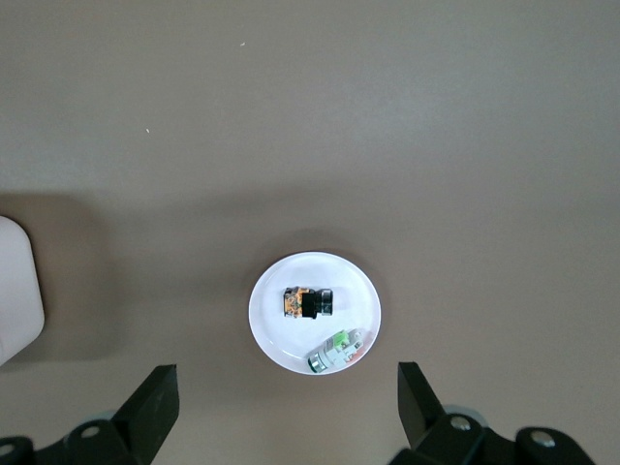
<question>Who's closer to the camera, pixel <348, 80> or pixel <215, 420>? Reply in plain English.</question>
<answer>Between pixel <348, 80> and pixel <215, 420>, the lens is nearest to pixel <348, 80>.</answer>
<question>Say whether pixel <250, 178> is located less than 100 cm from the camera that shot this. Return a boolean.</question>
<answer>true</answer>
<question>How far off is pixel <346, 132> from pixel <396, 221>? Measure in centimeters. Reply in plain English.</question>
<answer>Straight-line distance, pixel <396, 221> to pixel <346, 132>: 13.6 cm.</answer>
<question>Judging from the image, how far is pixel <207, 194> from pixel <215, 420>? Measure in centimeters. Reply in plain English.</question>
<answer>Pixel <207, 194> and pixel <215, 420> sit about 35.7 cm from each other.</answer>
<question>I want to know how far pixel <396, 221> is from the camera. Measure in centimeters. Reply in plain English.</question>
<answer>In this image, the depth of pixel <396, 221> is roughly 50.8 cm.</answer>
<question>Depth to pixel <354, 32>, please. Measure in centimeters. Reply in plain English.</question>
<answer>Pixel <354, 32> lies at roughly 46.0 cm from the camera.</answer>
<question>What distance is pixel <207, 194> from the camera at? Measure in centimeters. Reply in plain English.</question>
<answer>Pixel <207, 194> appears at a camera distance of 51.1 cm.</answer>
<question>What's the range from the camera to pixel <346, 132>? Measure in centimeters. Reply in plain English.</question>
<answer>The camera is separated from pixel <346, 132> by 48.6 cm.</answer>
